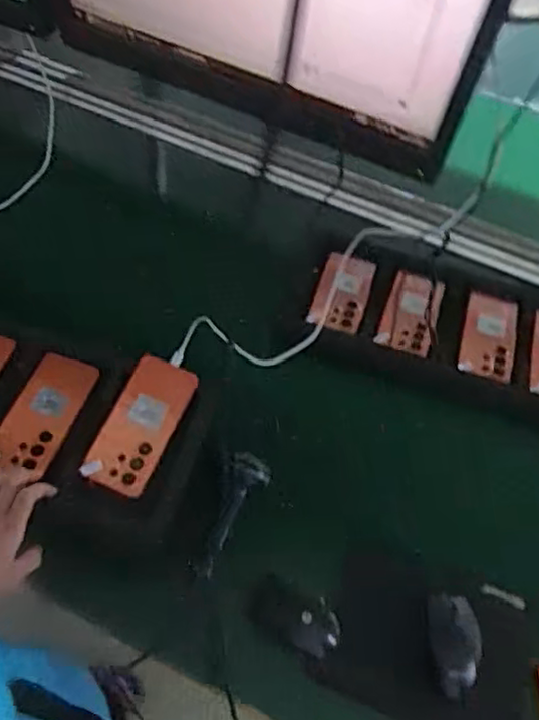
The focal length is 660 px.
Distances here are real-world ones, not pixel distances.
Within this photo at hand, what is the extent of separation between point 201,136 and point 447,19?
0.819 meters

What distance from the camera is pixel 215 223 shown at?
1.200 meters

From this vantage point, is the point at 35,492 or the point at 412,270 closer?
the point at 35,492

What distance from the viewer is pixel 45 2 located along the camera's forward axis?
1.989 ft

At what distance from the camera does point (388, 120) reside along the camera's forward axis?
0.537 m

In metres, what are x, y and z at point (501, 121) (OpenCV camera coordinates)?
(0.454, -0.469, 1.378)

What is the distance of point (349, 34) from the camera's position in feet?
1.668

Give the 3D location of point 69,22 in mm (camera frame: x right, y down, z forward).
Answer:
(-185, -310, 613)

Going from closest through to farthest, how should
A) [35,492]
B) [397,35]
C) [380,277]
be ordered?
[397,35] < [35,492] < [380,277]

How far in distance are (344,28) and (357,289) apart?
0.549m

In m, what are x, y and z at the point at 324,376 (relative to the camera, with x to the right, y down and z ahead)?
(0.071, 0.023, 0.882)

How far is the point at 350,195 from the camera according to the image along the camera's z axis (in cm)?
117.7

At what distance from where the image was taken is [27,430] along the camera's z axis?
2.485 ft

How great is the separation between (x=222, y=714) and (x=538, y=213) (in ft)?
3.667

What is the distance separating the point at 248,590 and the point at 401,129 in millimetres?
507

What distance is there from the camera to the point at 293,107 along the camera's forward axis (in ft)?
1.914

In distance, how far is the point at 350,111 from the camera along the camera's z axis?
21.67 inches

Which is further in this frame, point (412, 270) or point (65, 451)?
point (412, 270)

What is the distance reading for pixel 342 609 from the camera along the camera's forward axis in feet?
2.489

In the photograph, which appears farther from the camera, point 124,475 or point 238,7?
point 124,475

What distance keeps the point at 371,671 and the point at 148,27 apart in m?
0.688

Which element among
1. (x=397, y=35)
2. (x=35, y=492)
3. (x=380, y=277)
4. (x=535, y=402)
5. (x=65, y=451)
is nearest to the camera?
(x=397, y=35)

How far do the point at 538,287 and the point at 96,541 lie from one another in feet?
2.623
